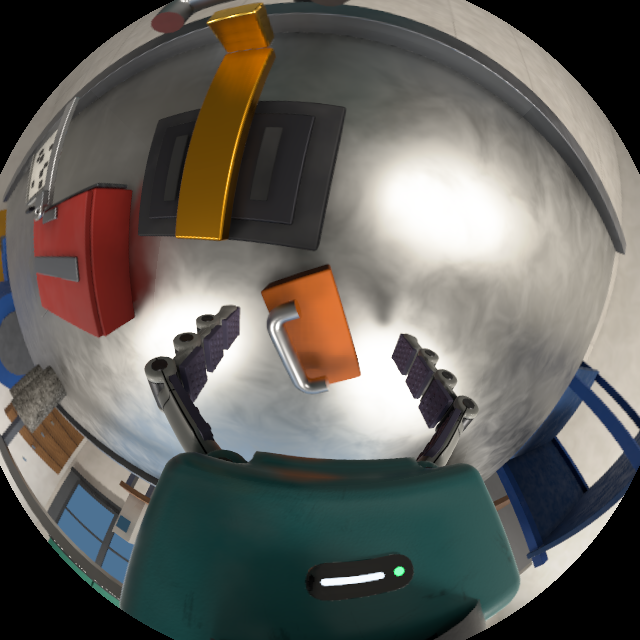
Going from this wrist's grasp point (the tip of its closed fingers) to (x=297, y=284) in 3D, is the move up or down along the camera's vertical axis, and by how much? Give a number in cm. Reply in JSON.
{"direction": "up", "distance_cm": 3.3}

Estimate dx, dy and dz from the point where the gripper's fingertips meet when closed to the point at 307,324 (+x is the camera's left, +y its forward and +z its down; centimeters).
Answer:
(0.9, -0.2, -0.7)

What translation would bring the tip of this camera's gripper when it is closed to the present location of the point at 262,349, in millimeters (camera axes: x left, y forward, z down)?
(52, 36, 17)

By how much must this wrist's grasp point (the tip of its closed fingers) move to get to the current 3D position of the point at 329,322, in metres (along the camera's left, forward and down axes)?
(-0.006, -0.003, -0.008)

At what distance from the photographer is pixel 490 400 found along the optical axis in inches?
8.51

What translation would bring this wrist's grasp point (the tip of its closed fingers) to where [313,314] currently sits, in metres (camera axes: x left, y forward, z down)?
(0.005, -0.005, -0.014)

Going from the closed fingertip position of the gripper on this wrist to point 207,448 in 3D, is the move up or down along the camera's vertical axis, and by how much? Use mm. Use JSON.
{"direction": "down", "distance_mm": 31}

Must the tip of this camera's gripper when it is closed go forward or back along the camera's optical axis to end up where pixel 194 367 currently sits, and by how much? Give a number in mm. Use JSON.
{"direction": "back", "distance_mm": 68}

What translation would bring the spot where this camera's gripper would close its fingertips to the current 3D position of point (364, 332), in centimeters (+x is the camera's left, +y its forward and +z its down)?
(-3.7, 2.7, 0.1)

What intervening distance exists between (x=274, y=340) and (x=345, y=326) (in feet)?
0.164

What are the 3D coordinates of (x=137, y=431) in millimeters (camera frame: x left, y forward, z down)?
(386, 285, 236)

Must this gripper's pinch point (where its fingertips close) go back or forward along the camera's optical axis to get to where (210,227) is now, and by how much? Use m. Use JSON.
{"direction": "back", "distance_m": 0.059}

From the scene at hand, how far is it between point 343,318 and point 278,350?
0.049 m

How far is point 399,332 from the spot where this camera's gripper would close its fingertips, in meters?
0.074

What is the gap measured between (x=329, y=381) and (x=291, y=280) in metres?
0.086

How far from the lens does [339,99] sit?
99 mm

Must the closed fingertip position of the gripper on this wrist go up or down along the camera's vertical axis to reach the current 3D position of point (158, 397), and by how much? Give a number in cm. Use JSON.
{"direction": "down", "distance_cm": 2.2}

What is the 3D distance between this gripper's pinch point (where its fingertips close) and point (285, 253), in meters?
0.065

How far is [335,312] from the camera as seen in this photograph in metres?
0.143

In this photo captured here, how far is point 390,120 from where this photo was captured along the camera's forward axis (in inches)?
4.13
